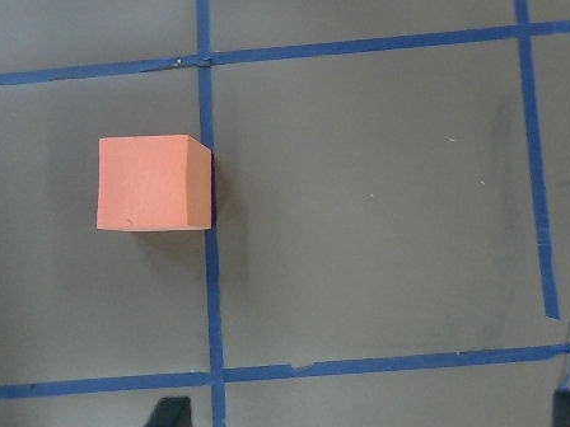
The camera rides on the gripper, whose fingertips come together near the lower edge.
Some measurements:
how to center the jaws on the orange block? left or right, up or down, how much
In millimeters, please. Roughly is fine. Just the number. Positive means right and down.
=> (-126, -46)
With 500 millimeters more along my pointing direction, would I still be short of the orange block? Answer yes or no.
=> no
